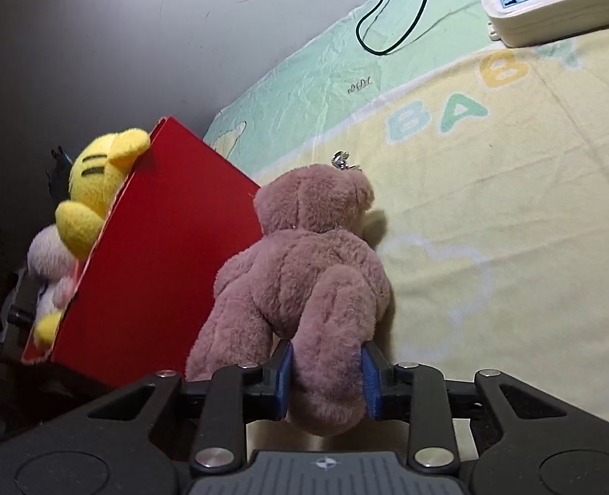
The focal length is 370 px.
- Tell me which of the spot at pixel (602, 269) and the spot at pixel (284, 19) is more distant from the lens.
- The spot at pixel (284, 19)
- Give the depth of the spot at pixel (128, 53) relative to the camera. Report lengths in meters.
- Approximately 0.617 meters
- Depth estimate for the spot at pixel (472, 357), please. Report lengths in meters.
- Approximately 0.146 meters
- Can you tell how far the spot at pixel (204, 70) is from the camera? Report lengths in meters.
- Approximately 0.643 meters
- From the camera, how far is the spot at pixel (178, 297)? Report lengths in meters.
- Approximately 0.228 meters
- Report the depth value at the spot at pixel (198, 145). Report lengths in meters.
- Approximately 0.274 meters
